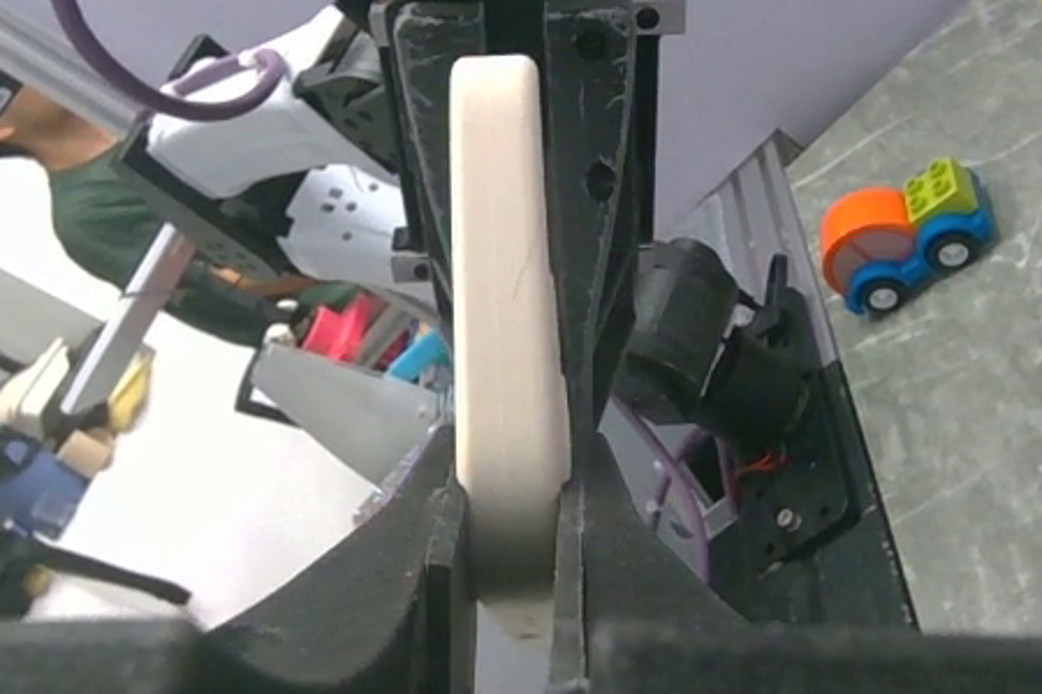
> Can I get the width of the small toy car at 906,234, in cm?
Approximately 5.9 cm.
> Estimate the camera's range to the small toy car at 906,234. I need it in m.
Approximately 0.558 m.
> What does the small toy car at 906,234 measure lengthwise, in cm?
Approximately 9.9 cm.
